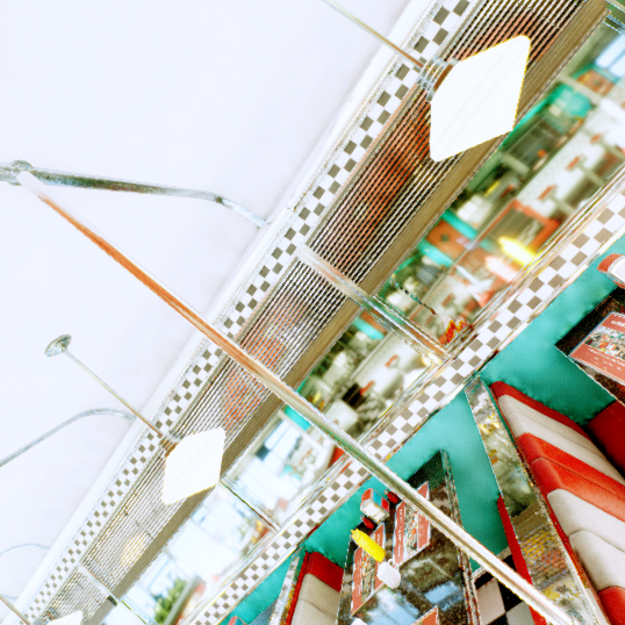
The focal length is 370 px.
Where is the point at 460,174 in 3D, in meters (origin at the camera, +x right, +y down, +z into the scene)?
(0.87, -0.81, 2.17)

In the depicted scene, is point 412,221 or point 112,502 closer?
point 412,221

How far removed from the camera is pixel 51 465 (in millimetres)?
3077

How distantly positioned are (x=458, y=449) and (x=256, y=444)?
1.52 metres

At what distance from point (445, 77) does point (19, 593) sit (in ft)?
19.6

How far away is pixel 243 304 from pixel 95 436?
1780 mm

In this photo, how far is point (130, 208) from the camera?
1670 millimetres

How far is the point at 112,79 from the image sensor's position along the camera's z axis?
1.14 m

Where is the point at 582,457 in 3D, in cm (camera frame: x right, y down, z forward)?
(131, 70, 189)

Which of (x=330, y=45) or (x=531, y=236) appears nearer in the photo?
(x=330, y=45)

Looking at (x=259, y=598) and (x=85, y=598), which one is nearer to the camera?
(x=259, y=598)

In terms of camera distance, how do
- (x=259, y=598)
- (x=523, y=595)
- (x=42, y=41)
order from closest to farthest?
(x=42, y=41), (x=523, y=595), (x=259, y=598)

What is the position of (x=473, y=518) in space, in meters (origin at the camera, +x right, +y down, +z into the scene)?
(1.13, 1.44, 2.73)

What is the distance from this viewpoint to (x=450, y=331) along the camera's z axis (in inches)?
97.7

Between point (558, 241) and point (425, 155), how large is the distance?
0.92 meters

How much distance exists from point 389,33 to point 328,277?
145cm

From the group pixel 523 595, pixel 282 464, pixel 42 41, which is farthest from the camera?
pixel 282 464

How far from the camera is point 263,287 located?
8.73 ft

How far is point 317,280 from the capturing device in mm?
2541

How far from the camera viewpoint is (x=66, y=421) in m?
2.72

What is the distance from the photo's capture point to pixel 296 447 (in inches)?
117

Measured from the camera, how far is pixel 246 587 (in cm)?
339

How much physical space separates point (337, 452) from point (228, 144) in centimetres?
228
